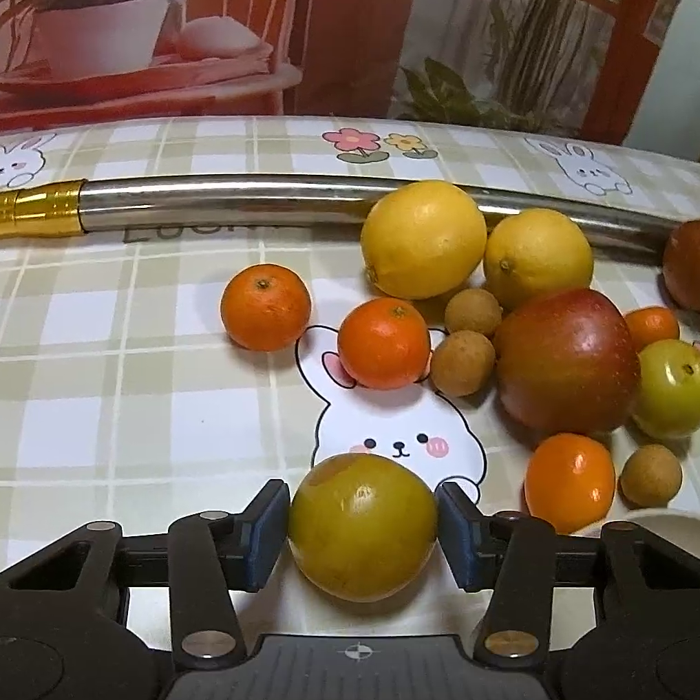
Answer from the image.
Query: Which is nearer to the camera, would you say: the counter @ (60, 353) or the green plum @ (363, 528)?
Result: green plum
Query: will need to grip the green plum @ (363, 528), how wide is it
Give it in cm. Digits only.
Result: 4.2
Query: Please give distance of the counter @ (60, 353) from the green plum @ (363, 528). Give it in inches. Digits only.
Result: 6.2
